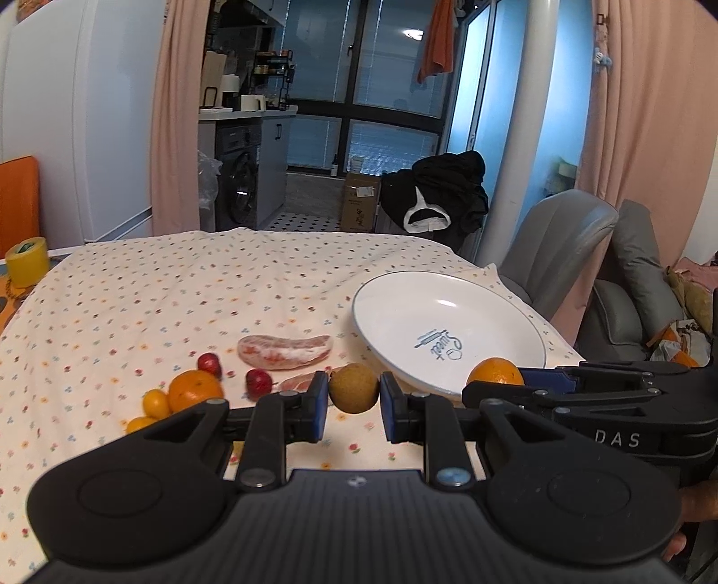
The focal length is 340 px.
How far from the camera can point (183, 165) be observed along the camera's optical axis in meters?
1.085

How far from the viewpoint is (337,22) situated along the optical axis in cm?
207.1

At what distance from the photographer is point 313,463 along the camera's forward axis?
21.4 centimetres

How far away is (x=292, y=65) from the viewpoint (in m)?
2.210

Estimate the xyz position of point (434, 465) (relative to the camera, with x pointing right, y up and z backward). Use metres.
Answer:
(0.017, -0.035, -0.065)

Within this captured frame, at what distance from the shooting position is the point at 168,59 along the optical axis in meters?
0.792

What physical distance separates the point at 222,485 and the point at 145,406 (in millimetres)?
204

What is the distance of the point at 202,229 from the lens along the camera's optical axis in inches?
57.60

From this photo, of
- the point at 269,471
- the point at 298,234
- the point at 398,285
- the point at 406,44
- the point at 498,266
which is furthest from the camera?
the point at 406,44

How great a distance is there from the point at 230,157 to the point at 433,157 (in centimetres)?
104.1

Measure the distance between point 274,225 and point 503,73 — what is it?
75.34 inches

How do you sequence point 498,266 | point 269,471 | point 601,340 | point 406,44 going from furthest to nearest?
point 406,44 > point 498,266 > point 601,340 > point 269,471

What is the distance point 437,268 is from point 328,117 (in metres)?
2.505

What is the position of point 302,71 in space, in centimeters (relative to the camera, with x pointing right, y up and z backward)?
(-45.4, 194.5, -232.5)

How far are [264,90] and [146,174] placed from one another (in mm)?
1884

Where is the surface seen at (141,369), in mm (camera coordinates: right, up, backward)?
(-193, -62, -252)

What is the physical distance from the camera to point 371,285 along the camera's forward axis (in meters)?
0.365

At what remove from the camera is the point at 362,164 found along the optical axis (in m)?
2.661

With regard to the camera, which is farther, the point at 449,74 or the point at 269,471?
the point at 449,74

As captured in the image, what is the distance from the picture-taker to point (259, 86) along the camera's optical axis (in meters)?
2.300

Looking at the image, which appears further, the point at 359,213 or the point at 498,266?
the point at 359,213

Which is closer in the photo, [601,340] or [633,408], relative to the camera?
[633,408]

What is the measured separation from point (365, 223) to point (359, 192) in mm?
240
